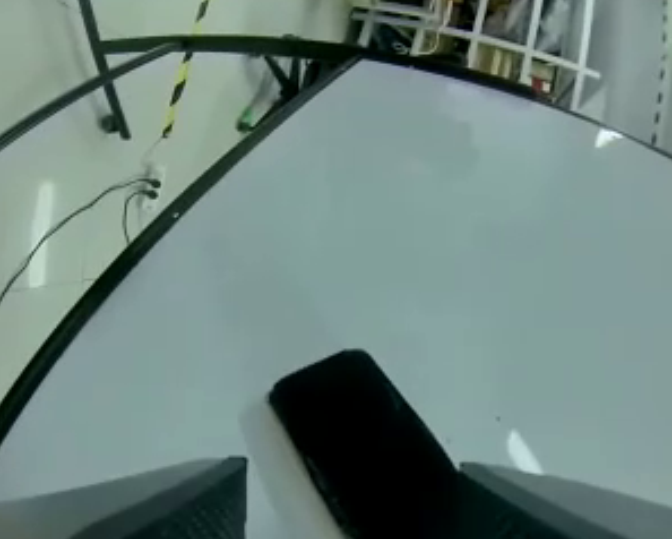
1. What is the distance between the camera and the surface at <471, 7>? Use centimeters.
Depth: 205.5 cm.
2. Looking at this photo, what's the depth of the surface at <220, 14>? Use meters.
Roughly 1.227 m.
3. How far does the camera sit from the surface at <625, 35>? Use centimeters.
Somewhere near 211.6 cm.
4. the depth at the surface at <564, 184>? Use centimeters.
I'd estimate 33.4 cm.
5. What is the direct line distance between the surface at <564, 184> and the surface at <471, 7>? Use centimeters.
Roughly 260.8 cm.
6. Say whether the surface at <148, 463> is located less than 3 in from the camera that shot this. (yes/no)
No
